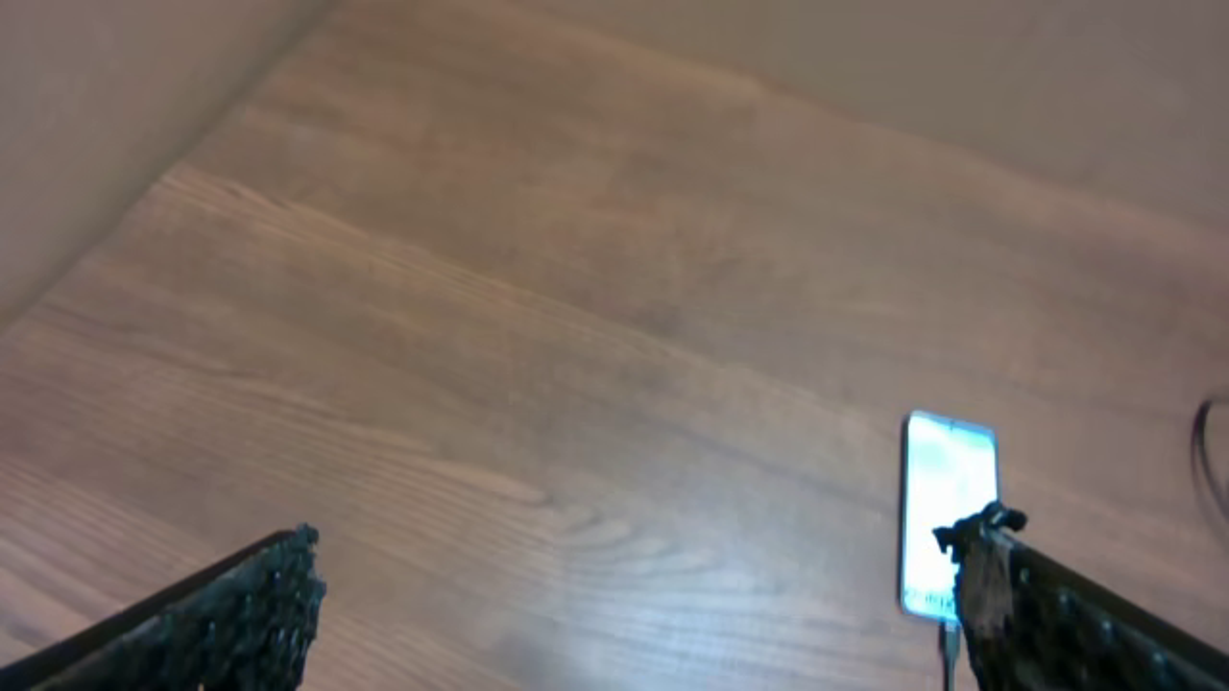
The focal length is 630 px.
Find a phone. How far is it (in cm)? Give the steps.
Location: (949, 490)
Opposite edges: (946, 621), (951, 419)
Span in the image = √((951 − 946)² + (621 − 419)²) = 202 px
Physical span ≈ 16.2 cm
Distance = focal length × physical span / span in the image = 630 × 16.2 / 202 = 50.5 cm
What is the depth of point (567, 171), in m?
0.625
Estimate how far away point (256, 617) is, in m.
0.078
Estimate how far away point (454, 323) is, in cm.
53.4
